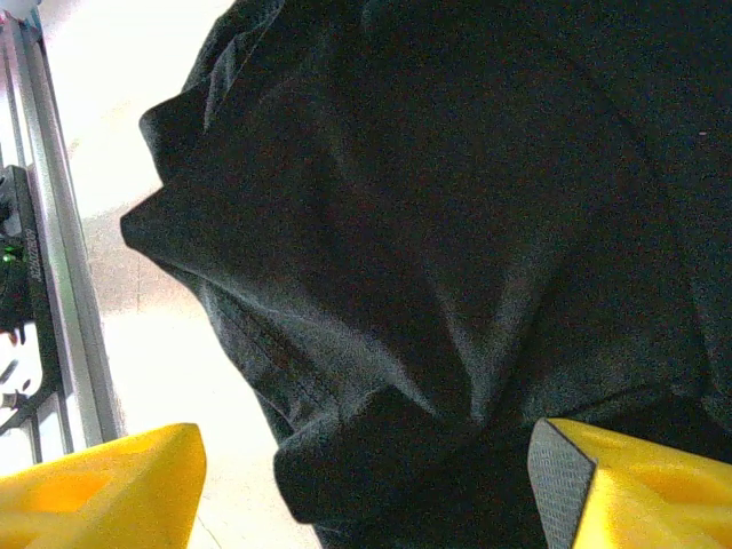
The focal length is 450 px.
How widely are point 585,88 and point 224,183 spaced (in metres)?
0.140

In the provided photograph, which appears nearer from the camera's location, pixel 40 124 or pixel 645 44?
pixel 645 44

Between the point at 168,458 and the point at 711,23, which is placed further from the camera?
the point at 711,23

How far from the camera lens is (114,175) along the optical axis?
281mm

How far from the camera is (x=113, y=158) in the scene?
0.286 m

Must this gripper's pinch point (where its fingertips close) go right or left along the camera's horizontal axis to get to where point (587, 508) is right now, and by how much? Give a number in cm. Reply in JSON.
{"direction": "right", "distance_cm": 3.4}

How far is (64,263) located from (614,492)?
12.83 inches

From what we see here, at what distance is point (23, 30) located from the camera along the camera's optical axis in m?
0.445

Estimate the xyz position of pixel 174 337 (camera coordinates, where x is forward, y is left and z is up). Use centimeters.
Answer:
(22.0, 9.2, -3.0)

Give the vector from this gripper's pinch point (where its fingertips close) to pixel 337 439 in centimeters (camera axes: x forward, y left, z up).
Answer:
(5.2, 0.9, -1.8)

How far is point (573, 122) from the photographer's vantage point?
0.141 metres

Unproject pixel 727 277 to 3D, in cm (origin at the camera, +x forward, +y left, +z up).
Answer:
(11.1, -9.2, 0.0)

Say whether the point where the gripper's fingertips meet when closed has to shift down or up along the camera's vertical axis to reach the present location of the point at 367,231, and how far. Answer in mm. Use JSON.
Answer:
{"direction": "up", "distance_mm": 52}

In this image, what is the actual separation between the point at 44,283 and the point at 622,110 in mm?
336

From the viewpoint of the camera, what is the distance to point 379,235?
0.541 ft

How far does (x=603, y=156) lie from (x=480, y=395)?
8.1cm

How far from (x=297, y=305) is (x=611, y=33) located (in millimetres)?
136

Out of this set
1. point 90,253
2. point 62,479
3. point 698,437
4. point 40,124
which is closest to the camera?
point 62,479

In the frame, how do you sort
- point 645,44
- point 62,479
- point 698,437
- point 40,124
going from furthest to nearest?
point 40,124 → point 645,44 → point 698,437 → point 62,479

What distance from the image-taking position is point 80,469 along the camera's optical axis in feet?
0.232

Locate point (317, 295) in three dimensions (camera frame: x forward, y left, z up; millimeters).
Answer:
(162, 16, -7)

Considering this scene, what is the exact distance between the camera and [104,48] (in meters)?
0.324

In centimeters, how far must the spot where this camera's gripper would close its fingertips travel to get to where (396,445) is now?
5.2

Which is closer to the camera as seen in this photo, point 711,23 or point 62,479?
point 62,479

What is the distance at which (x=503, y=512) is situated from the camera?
131 millimetres

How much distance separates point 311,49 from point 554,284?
0.467 ft

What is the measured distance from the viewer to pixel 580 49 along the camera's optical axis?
5.61 inches
